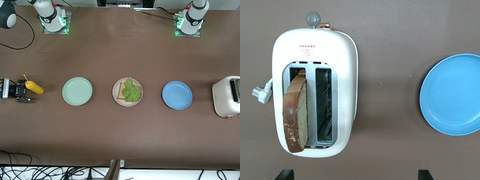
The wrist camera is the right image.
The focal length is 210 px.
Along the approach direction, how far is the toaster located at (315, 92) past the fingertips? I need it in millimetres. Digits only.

187

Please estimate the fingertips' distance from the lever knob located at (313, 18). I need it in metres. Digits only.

0.264

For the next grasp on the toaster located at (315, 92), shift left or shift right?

left

